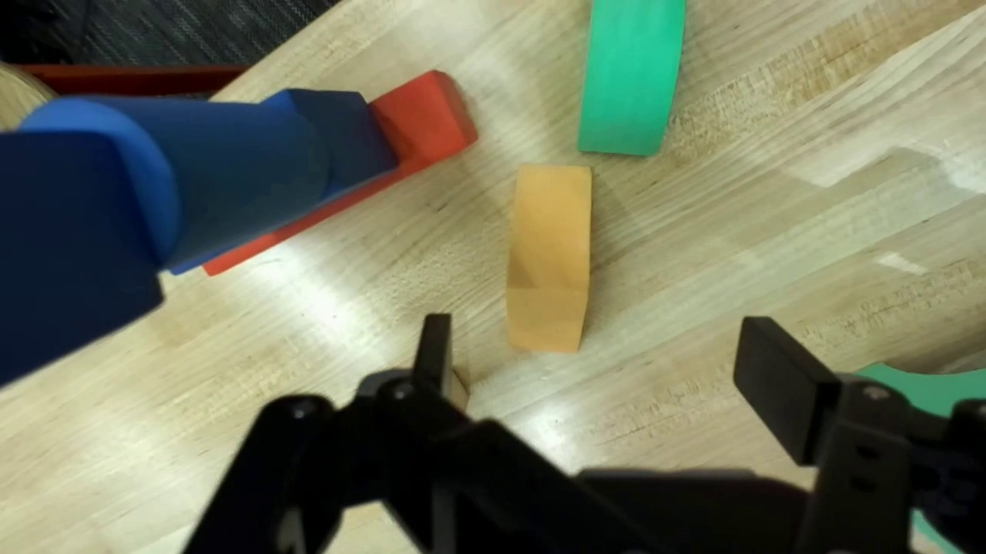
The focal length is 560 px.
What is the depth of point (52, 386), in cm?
36.3
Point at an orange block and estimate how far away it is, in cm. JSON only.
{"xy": [548, 257], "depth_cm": 26.0}
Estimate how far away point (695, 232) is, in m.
0.293
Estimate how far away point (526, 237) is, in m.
0.266
